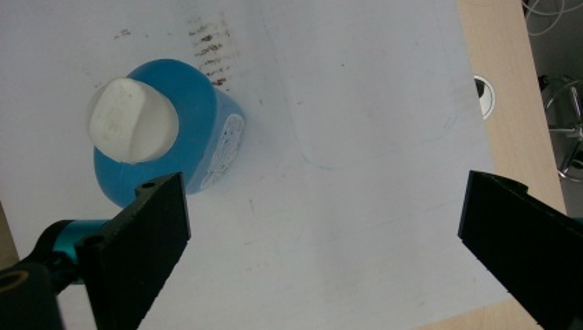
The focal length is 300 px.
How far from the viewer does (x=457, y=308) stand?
334mm

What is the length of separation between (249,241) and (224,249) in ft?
0.089

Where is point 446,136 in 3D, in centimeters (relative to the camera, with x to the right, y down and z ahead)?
(16.8, -3.0, 32.3)

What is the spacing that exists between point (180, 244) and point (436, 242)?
311 millimetres

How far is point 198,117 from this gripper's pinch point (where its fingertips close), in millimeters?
70

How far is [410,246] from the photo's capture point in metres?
0.327

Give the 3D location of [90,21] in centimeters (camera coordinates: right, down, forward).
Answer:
(-20.0, -14.2, 29.5)

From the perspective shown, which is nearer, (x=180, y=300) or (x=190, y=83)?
(x=190, y=83)

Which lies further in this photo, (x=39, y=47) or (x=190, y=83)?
(x=39, y=47)

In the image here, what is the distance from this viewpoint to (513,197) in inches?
2.99

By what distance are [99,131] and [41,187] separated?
0.261 meters

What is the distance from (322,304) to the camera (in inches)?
12.72

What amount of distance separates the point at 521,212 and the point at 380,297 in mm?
290

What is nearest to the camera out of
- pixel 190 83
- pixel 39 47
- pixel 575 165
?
pixel 190 83

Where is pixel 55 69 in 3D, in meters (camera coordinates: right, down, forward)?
(-0.234, -0.094, 0.294)

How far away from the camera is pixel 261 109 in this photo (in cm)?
30.9

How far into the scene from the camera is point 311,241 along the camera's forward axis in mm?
319

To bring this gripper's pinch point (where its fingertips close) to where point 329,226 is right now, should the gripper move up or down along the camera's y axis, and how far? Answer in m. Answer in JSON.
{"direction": "down", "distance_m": 0.059}

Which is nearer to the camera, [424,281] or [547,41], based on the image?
[424,281]

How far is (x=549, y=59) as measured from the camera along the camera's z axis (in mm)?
990

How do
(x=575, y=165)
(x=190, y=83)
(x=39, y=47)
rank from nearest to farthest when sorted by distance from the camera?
(x=190, y=83)
(x=39, y=47)
(x=575, y=165)

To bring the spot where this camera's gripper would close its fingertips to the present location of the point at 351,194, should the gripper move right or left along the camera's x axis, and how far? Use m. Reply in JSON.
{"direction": "right", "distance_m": 0.055}

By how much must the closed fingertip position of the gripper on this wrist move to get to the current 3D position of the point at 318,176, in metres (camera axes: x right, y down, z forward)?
(0.020, 0.006, 0.204)

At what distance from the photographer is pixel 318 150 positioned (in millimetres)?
315

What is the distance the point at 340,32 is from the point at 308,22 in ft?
0.113

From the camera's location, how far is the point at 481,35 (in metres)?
0.338

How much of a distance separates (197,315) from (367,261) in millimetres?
191
